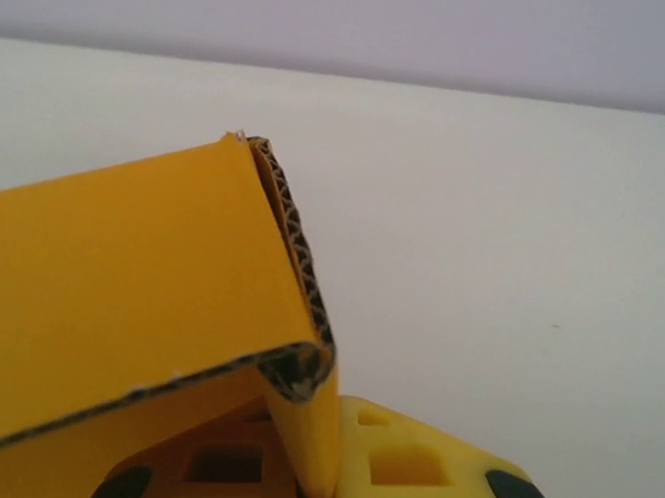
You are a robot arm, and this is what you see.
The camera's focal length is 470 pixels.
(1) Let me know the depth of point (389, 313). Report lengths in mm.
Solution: 289 mm
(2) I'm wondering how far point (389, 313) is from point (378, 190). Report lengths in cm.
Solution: 10.0 cm
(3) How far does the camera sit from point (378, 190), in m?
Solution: 0.346 m
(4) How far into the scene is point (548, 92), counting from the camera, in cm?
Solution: 45.6 cm
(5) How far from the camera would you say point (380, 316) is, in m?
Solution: 0.287 m
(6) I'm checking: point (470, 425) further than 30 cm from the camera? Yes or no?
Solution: no
